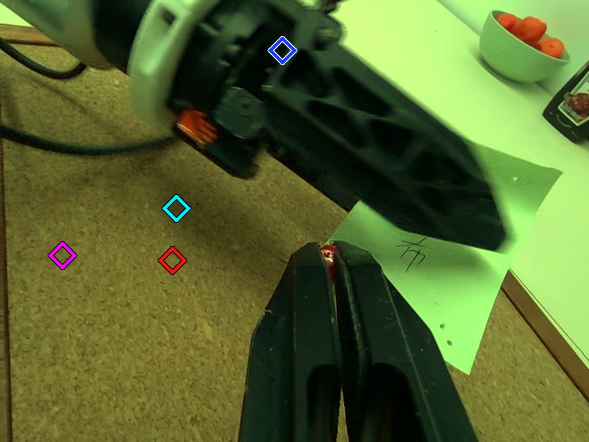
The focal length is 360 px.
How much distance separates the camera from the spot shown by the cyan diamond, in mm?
191 mm
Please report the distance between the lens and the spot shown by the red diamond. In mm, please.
172 mm
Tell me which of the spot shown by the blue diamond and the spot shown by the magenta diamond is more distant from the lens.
the spot shown by the magenta diamond
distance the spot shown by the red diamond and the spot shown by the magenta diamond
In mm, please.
46 mm
